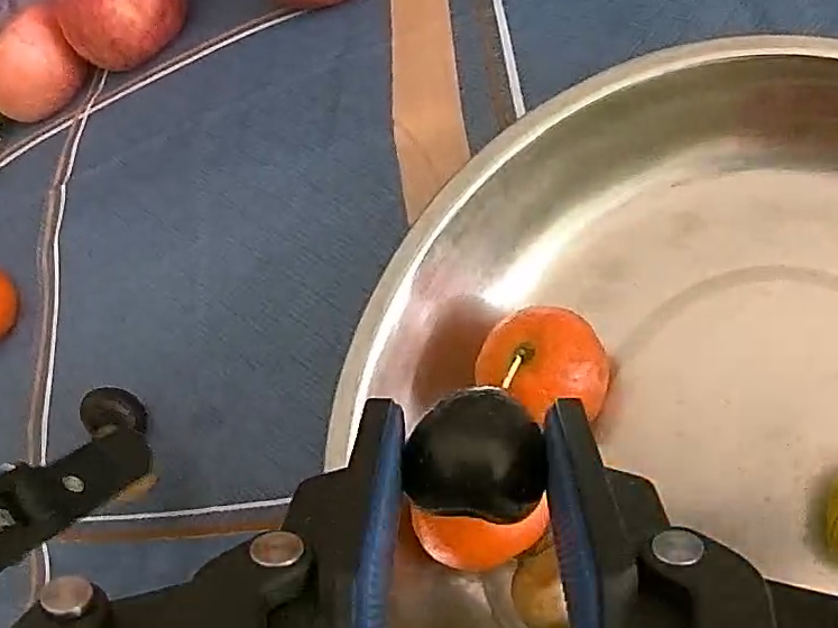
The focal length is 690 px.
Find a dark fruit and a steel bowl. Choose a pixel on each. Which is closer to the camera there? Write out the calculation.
Dark fruit: pixel (471, 455), depth ≈ 11.0 cm
Steel bowl: pixel (815, 248), depth ≈ 18.1 cm
Compare the depths: 11.0 < 18.1
Closer: dark fruit
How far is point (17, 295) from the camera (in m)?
0.30
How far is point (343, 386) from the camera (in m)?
0.18
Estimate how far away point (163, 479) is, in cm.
22.3
